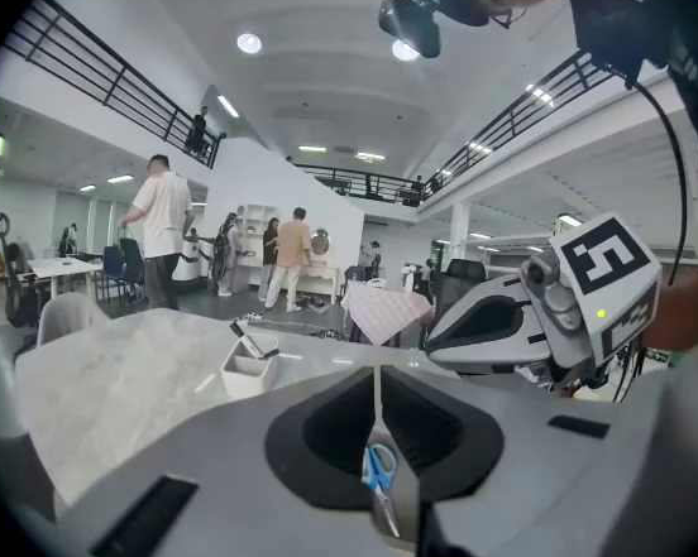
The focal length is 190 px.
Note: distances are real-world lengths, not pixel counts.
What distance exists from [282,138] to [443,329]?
8061mm

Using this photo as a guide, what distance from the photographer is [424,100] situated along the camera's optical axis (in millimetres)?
3378

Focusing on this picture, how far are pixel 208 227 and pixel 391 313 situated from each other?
4441 mm

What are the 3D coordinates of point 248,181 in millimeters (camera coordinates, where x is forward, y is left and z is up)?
(3658, 2233, 2082)

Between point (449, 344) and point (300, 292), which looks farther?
point (300, 292)

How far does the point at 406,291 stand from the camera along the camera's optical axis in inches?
68.04

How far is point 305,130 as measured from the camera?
17.620ft

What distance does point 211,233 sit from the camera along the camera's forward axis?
379.8 cm

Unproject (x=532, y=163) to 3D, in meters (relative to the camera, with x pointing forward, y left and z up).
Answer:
(1.310, -1.994, 1.262)

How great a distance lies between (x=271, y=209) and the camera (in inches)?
145.76

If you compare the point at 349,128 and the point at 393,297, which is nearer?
the point at 393,297

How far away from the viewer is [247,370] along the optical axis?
0.383 m

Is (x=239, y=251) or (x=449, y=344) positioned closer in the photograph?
(x=449, y=344)

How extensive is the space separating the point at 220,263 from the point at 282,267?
4.392 ft

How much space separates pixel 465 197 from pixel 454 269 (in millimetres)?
2035

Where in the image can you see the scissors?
(378, 474)

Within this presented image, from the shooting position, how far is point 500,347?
0.115 meters

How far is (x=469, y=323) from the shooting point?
15.3 cm
